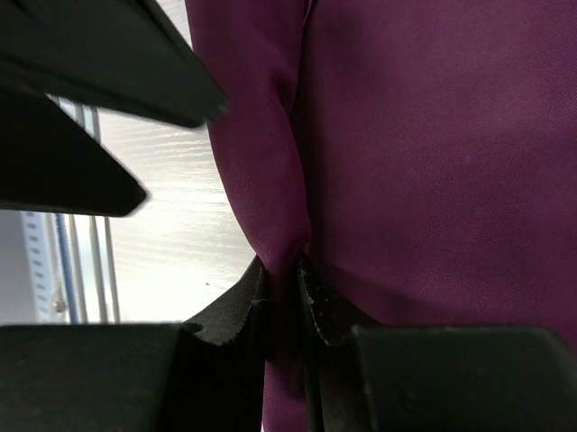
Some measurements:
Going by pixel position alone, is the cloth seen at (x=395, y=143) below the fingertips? no
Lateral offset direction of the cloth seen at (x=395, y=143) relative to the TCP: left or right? right
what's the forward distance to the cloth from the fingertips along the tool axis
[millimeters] 18
